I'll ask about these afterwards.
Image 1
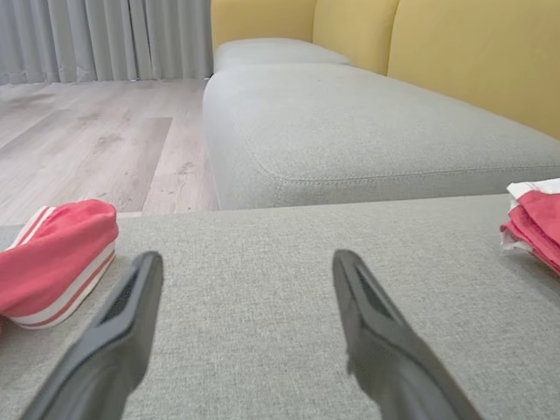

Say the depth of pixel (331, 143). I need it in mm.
665
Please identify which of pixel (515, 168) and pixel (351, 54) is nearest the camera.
pixel (515, 168)
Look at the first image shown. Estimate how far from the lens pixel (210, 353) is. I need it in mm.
222
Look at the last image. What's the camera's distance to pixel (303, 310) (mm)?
256
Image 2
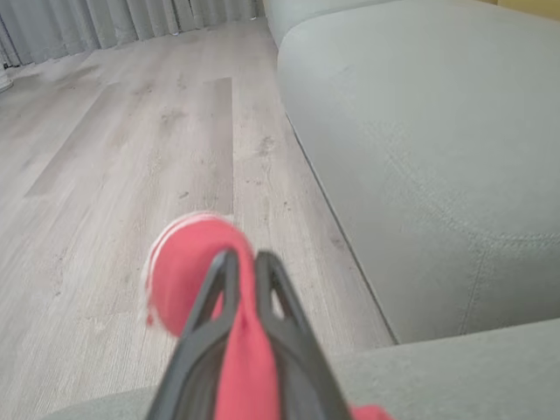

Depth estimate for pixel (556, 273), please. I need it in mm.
442
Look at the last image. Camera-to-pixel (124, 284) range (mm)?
966
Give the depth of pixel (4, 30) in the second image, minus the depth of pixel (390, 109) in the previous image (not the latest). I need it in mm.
2231
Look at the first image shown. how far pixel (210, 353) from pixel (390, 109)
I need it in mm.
684
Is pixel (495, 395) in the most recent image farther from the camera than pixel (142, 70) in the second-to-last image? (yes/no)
no
